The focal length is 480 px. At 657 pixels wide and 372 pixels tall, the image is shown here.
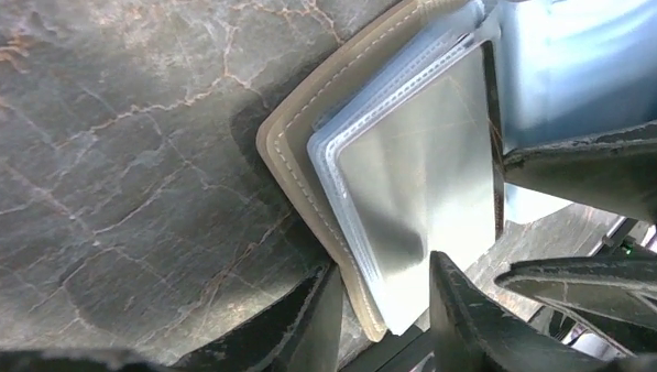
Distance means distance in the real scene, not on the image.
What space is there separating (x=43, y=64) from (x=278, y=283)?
0.081 metres

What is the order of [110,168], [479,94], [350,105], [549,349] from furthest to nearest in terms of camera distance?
[479,94] → [350,105] → [110,168] → [549,349]

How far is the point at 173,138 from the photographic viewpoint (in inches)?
3.96

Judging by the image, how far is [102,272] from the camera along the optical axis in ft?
0.339

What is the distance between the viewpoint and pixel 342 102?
0.387ft

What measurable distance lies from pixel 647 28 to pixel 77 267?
0.156m

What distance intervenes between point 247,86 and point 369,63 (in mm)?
32

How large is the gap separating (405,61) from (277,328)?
7.1 centimetres

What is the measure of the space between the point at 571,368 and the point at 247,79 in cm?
8.3

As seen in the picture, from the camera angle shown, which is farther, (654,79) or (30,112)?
(654,79)

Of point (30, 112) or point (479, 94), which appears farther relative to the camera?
point (479, 94)

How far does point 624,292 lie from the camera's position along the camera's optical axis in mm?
124

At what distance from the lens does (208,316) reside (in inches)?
5.00

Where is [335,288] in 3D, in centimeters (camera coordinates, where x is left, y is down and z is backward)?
(-0.2, 2.4, -11.0)

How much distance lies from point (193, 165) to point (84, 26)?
33mm

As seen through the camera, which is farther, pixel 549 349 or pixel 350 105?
pixel 350 105

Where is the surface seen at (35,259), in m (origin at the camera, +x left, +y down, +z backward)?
(0.053, 0.014, -0.094)

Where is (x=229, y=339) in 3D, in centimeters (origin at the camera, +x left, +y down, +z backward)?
(1.7, 2.7, -8.4)

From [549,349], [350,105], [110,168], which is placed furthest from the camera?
[350,105]

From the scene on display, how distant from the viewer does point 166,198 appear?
0.346 feet

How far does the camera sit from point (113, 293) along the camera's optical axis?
107 mm

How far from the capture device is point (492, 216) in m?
0.176

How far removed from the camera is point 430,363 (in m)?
0.189
